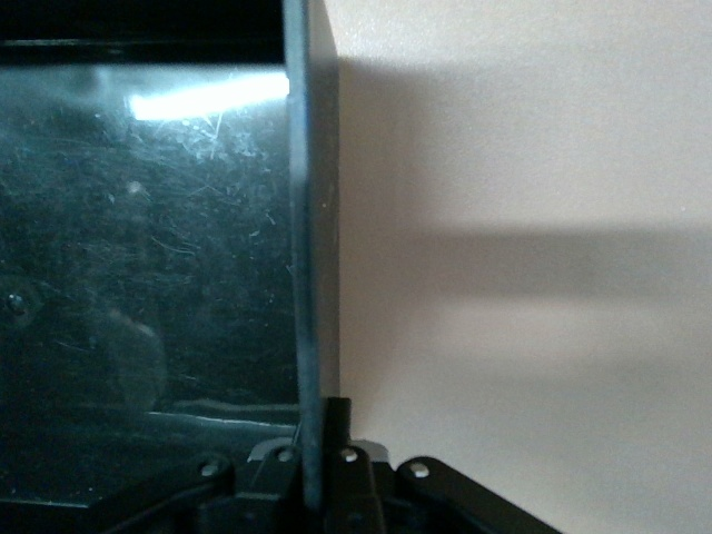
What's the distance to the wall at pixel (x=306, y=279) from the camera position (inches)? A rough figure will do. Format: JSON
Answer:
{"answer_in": 4}
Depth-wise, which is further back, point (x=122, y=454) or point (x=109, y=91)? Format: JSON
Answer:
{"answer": "point (x=122, y=454)"}
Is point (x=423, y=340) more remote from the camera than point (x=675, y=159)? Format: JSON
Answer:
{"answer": true}
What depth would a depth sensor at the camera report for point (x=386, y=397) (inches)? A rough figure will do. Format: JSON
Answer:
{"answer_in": 9}
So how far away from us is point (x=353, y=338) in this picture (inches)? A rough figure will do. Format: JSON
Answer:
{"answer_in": 9}
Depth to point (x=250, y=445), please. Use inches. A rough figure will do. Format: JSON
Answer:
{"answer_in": 9}
